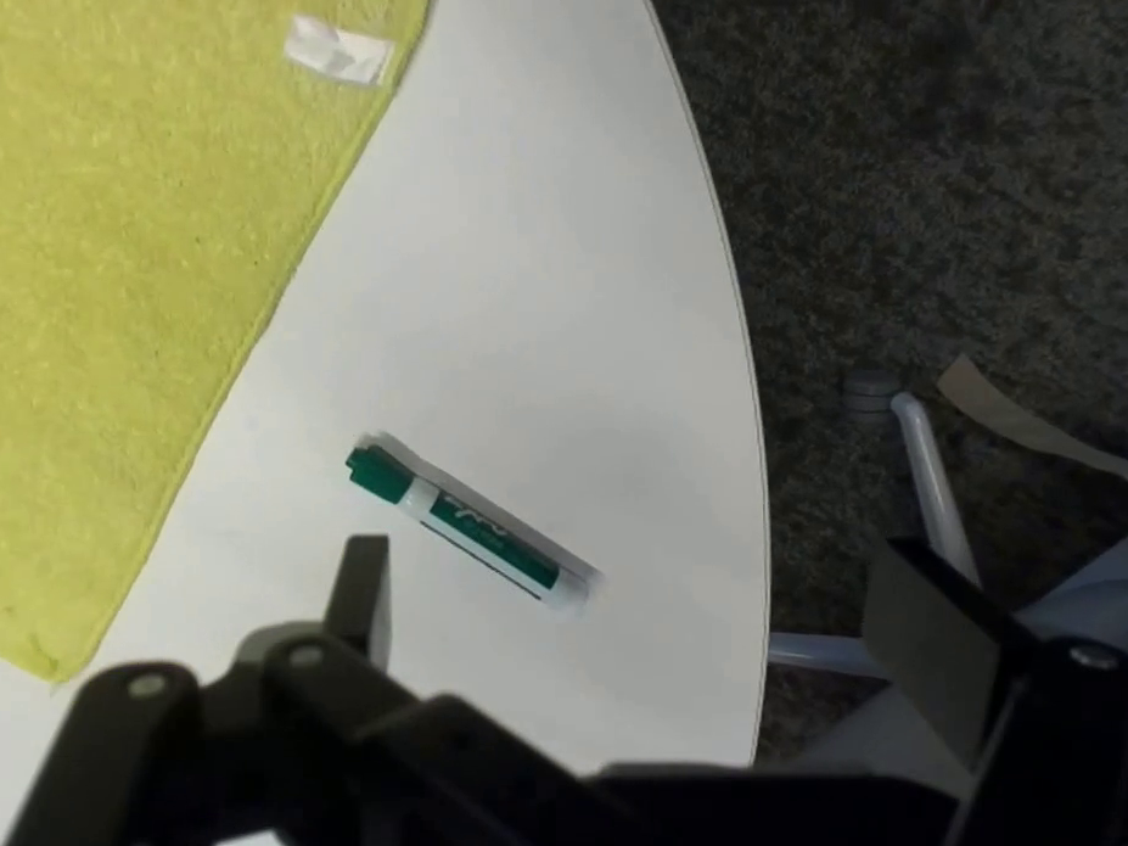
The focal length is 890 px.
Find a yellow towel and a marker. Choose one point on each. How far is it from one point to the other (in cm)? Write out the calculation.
Yellow towel: pixel (12, 184), depth ≈ 35.6 cm
Marker: pixel (380, 472), depth ≈ 37.5 cm
Offset in the image plane ≈ 18.5 cm
Depth offset = 37.5 - 35.6 = 1.9 cm
Total distance = sqrt(offset in the image plane^2 + depth offset^2) = sqrt(18.5^2 + 1.9^2) = 18.6 cm
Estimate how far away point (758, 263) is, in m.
1.12
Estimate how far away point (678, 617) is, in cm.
40.9
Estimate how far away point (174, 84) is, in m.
0.34
